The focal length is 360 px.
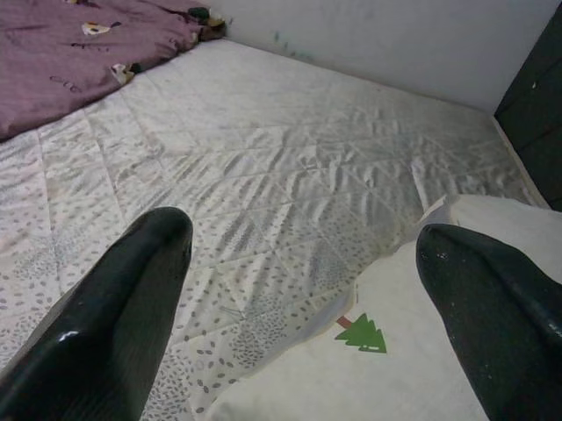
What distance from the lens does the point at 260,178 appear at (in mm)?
704

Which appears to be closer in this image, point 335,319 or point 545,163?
point 335,319

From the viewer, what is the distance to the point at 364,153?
86.4 centimetres

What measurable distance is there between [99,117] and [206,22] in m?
0.67

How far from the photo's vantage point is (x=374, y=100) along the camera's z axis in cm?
114.4

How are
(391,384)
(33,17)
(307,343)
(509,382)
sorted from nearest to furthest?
(509,382) < (391,384) < (307,343) < (33,17)

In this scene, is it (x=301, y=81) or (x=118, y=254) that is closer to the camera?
(x=118, y=254)

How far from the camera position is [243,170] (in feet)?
2.34

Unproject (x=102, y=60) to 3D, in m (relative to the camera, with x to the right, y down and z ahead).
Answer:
(-0.464, -0.386, 0.920)

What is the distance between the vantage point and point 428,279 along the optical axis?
0.323 ft

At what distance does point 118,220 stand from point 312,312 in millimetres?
321

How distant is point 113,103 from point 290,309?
641 mm

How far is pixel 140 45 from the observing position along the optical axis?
3.397 feet

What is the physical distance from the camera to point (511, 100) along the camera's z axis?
44.62 inches

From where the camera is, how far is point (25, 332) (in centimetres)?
39.6

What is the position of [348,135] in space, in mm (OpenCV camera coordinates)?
(167, -191, 919)

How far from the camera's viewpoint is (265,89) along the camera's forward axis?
1.04 metres

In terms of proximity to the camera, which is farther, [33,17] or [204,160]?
[33,17]

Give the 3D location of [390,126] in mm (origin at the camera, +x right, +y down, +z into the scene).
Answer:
(303, -235, 1011)

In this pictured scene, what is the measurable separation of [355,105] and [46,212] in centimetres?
85.2

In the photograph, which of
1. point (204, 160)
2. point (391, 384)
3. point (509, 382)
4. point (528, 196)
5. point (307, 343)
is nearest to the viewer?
point (509, 382)

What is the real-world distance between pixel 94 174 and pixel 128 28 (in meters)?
0.71

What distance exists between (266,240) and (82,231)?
27.2 centimetres
